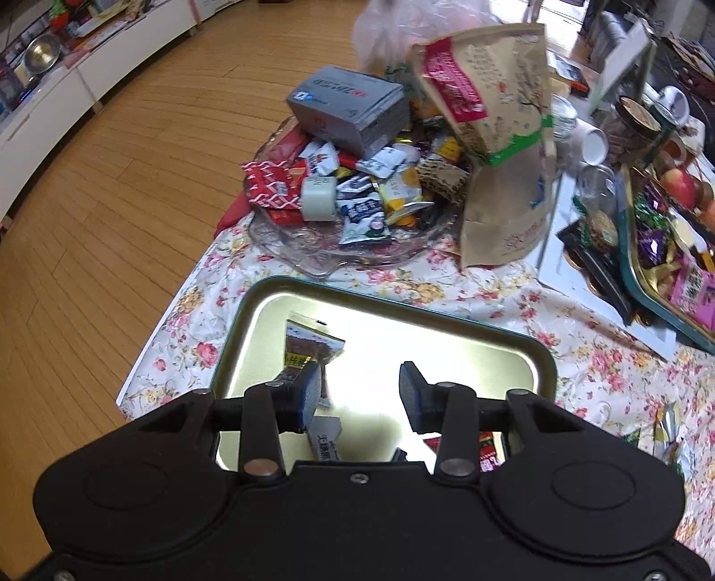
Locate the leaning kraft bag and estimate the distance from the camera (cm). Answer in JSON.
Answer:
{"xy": [500, 147], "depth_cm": 24.2}

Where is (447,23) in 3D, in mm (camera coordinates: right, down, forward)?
(82, -252, 231)

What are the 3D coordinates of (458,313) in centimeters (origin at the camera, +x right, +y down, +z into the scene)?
(9.2, 2.0, 30.3)

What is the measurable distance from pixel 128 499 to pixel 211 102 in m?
1.26

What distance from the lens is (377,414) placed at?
0.29m

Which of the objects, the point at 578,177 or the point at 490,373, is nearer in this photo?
the point at 490,373

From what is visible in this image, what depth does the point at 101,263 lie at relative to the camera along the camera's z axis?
28.38 inches

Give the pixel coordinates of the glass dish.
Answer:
(321, 257)

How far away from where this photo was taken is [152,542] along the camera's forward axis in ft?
0.11

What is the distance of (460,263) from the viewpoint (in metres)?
0.35

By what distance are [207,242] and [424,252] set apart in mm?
580

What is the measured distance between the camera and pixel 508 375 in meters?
0.30

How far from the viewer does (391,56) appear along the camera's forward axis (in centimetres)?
29.1

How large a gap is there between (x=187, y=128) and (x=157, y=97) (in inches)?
15.72

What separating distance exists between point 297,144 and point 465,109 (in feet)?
0.78

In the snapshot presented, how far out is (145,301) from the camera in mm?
673

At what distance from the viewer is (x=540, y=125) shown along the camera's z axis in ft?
0.86

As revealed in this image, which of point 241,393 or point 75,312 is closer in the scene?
point 241,393
